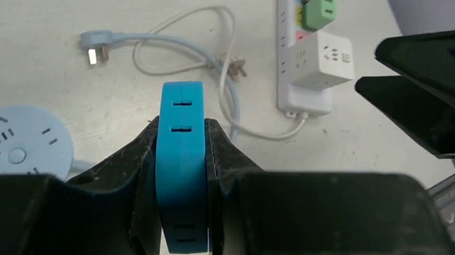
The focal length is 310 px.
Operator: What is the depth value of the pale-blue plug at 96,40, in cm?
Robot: 34.5 centimetres
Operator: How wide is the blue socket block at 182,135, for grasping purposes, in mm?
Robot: 14 millimetres
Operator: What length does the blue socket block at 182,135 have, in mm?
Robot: 65 millimetres
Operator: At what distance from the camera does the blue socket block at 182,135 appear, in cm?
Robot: 10.7 centimetres
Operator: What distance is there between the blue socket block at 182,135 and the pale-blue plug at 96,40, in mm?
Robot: 271 millimetres
